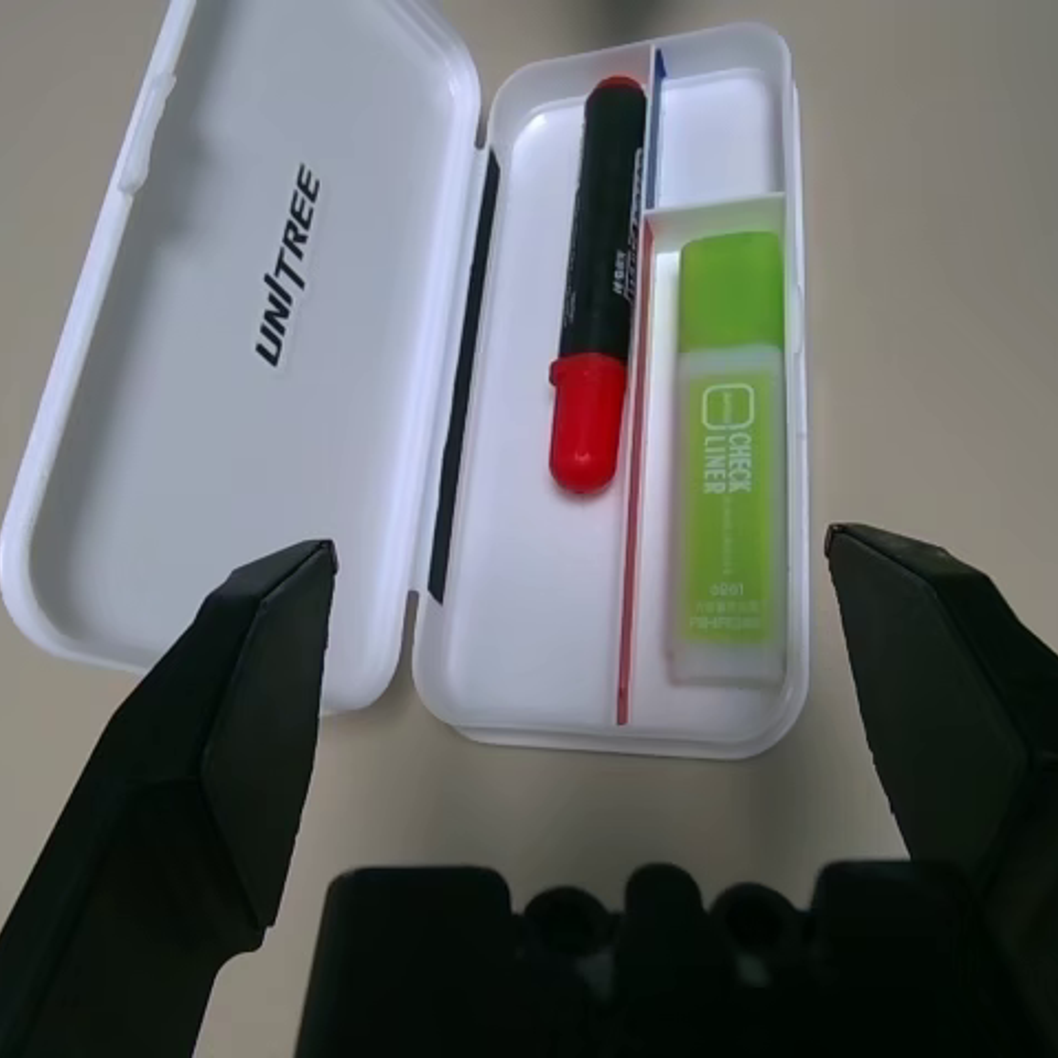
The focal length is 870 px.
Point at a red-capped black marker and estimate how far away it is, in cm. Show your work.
Location: (589, 369)
Opposite edges: (568, 281), (635, 289)
Size in the image = sqrt((635 - 568)^2 + (289 - 281)^2) = 67 px
True size: about 1.8 cm
Depth = focal length * true size / size in the image = 870 * 1.8 / 67 = 23.4 cm
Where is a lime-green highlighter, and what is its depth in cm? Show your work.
Location: (730, 468)
Opposite edges: (677, 458), (783, 458)
Size in the image = 783 - 677 = 106 px
True size: about 2.4 cm
Depth = focal length * true size / size in the image = 870 * 2.4 / 106 = 19.7 cm
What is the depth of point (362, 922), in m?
0.063
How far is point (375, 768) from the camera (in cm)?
20.5
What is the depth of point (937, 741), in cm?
8.9
